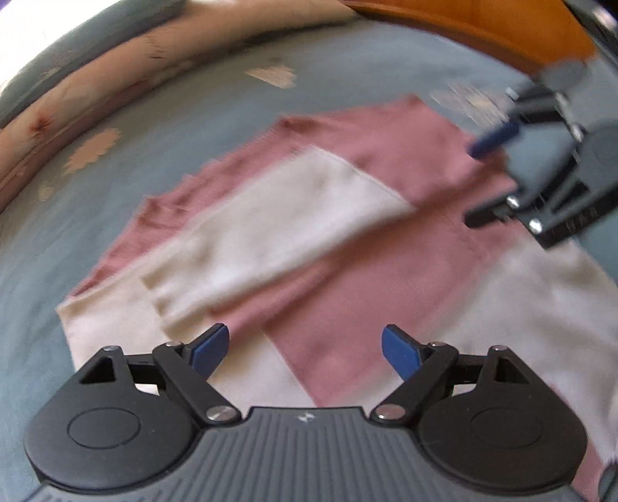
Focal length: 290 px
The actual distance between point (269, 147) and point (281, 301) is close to 183 millimeters.
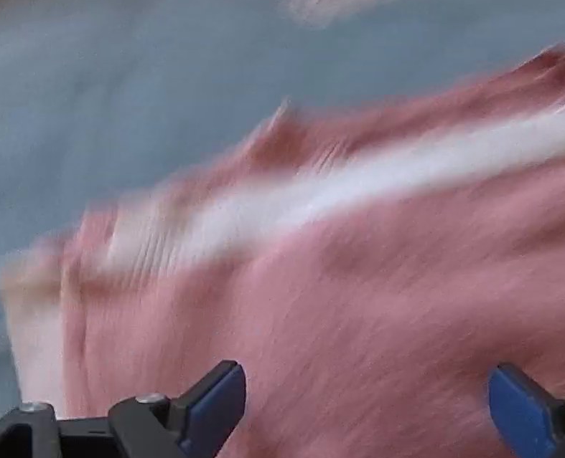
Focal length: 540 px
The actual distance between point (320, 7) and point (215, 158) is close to 208 millimeters.
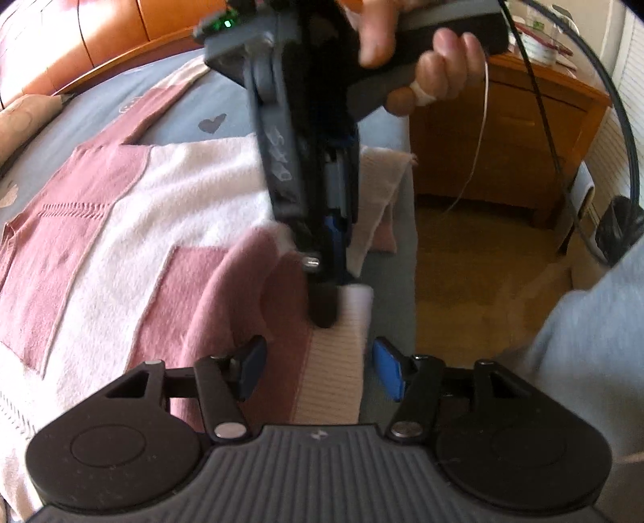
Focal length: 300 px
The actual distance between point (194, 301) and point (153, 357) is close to 46 millimeters.
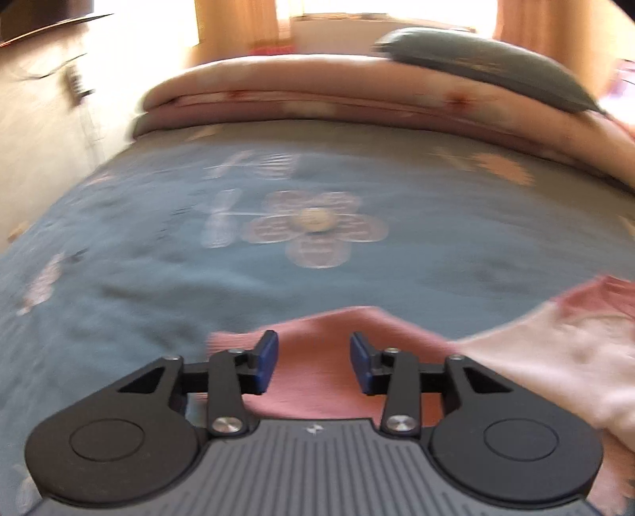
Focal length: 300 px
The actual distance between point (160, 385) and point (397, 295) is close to 249 millimeters.
